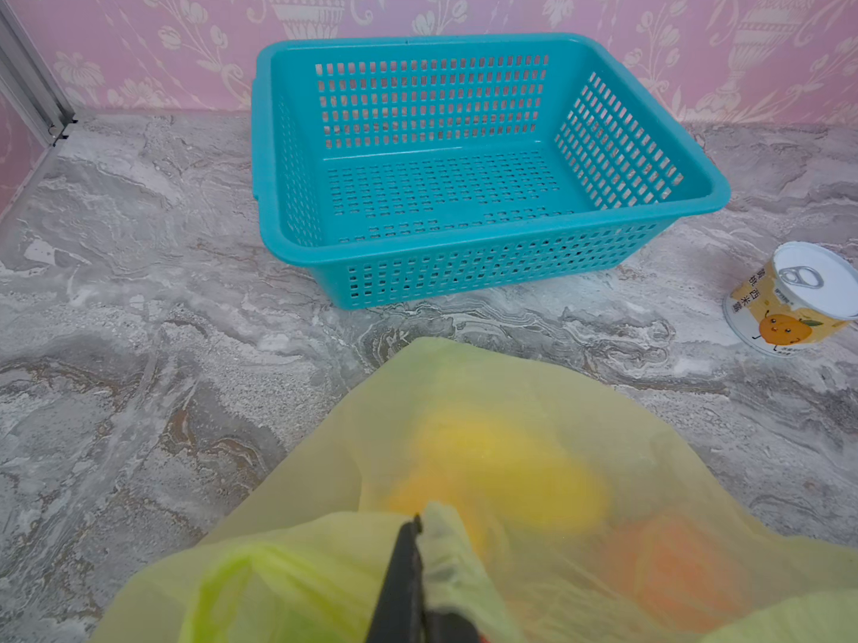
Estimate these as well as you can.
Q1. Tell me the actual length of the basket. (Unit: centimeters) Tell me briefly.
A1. close to 35.5 cm

